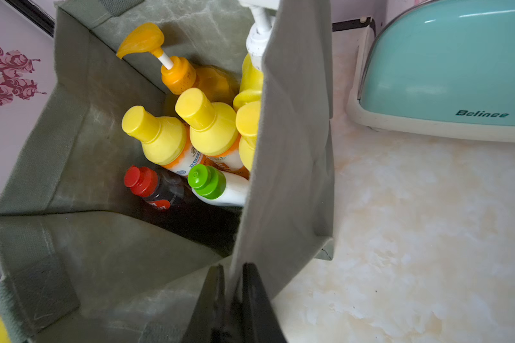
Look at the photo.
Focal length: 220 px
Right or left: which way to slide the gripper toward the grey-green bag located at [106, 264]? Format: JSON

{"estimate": "left"}

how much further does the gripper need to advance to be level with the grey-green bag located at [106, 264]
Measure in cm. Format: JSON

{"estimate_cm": 5.9}

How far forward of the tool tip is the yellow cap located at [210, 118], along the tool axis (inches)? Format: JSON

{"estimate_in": 5.2}

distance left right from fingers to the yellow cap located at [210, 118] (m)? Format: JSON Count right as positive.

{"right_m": -0.023}

